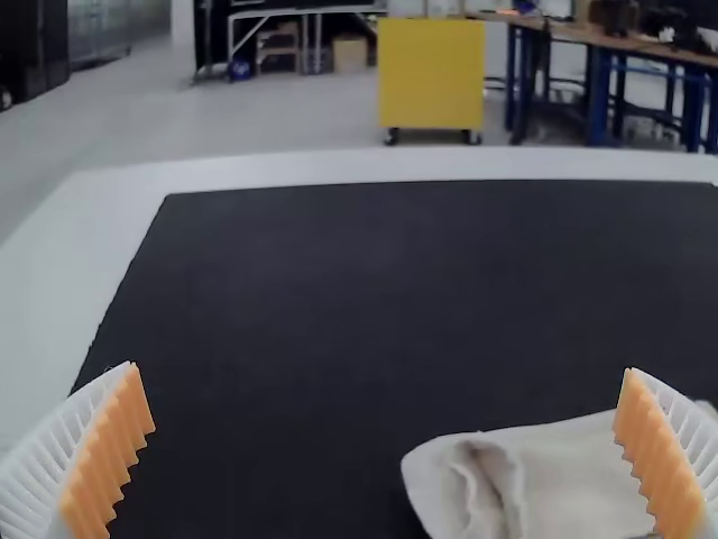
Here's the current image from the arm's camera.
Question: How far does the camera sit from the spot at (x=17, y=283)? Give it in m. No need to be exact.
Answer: about 0.60 m

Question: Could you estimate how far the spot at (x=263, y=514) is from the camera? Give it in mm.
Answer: about 341 mm

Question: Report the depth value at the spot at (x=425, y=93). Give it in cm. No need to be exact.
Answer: about 377 cm

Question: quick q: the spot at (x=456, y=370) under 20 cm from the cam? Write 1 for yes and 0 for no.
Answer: 0

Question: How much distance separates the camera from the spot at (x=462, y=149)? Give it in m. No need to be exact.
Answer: about 1.07 m

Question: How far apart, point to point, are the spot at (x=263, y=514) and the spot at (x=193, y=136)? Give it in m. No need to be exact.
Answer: about 4.32 m

